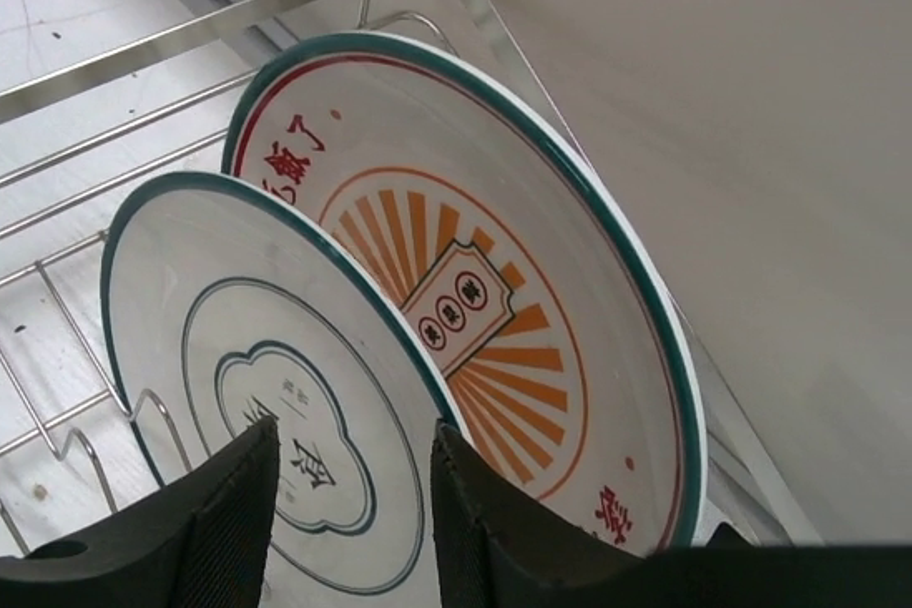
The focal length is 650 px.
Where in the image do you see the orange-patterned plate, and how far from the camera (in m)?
<514, 286>, 0.17 m
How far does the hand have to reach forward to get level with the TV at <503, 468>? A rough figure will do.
Not found.
